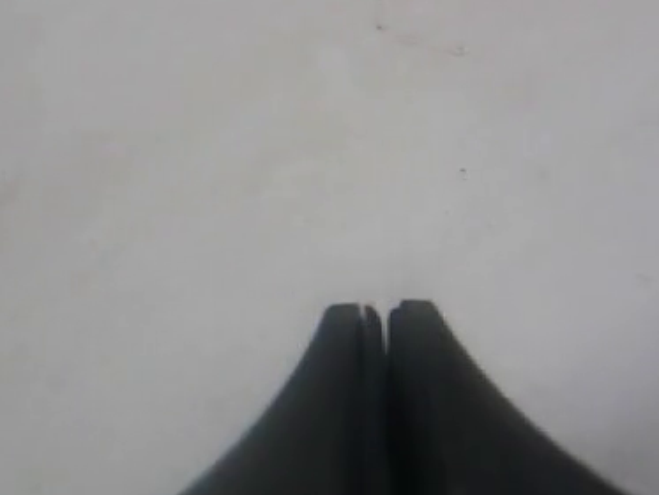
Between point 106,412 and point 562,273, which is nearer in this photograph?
point 562,273

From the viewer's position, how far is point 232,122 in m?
0.357

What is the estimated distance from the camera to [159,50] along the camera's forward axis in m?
0.374

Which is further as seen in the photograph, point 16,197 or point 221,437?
point 16,197

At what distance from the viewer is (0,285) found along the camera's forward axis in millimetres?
373

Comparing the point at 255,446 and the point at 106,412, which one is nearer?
the point at 255,446

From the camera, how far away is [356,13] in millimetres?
351

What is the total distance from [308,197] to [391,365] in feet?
0.796

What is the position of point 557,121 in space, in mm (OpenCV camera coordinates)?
(85, -47, 317)

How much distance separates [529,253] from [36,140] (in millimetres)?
217

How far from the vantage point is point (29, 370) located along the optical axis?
0.361m

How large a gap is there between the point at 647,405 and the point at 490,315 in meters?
0.060

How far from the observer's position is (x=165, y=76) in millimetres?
371

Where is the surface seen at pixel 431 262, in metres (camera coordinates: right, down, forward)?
(0.038, 0.006, 0.321)

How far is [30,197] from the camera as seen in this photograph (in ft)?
1.240

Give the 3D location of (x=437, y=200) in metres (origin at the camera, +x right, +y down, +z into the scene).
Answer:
(0.041, -0.018, 0.325)

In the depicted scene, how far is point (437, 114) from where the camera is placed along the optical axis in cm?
33.2

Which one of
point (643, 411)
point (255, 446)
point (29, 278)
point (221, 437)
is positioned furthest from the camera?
point (29, 278)

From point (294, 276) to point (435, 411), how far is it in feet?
0.822

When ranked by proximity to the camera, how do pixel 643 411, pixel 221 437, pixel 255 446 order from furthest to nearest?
pixel 221 437 → pixel 643 411 → pixel 255 446

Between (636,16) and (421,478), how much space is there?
28.3 cm

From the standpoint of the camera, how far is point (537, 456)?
0.077 meters

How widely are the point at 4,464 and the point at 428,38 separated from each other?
23.4cm
